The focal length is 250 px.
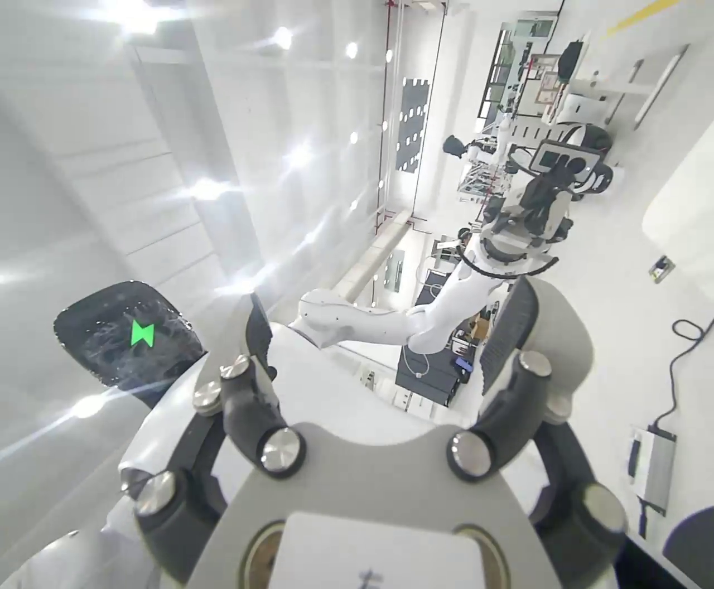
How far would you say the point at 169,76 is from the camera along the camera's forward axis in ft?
11.993

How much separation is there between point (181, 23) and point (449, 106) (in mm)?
5791

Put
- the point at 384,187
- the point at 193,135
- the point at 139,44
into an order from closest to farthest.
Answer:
the point at 139,44, the point at 193,135, the point at 384,187

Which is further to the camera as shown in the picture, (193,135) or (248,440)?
(193,135)

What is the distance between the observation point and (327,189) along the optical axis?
6208 millimetres

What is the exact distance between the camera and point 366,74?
6.290m

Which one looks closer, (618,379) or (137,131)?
(618,379)

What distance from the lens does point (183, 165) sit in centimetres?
406.9

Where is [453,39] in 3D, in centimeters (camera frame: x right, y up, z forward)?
(183.7, 579.7, 611.6)

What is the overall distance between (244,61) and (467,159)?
4118mm

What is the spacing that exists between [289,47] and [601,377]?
649.1 centimetres

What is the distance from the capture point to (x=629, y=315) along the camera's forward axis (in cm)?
140.7

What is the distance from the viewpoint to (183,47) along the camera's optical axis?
12.100ft

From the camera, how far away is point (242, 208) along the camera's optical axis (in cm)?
483.2

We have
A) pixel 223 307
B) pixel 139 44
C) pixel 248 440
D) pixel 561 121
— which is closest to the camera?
pixel 248 440

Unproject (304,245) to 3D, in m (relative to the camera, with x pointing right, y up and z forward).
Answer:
(-1.799, 0.743, 6.075)

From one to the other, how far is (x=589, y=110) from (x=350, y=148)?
17.075 ft

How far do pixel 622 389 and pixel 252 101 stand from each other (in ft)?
19.375

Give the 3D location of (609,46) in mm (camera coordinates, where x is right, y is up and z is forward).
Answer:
(2609, 2588, 2793)

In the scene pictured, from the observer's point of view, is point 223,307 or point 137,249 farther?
point 223,307

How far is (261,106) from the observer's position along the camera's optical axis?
177.32 inches

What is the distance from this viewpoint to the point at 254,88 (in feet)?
14.222

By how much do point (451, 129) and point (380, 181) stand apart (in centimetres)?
248.4
